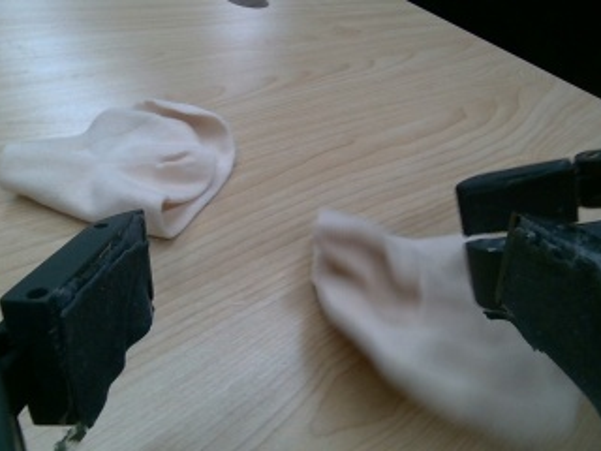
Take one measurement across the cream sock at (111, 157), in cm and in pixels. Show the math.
Actual size: about 9.4 cm
Opposite edges: (35, 141), (224, 181)
Apparent size = sqrt((224 - 35)^2 + (181 - 141)^2) = 193 px
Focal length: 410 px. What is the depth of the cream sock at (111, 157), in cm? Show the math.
Distance from the camera = focal length * actual size / apparent size = 410 * 9.4 / 193 = 20.0 cm
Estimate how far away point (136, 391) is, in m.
0.143
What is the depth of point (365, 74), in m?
0.367
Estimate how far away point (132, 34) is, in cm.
33.8
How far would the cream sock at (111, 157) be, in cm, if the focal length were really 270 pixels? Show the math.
Distance from the camera = focal length * actual size / apparent size = 270 * 9.4 / 193 = 13.2 cm
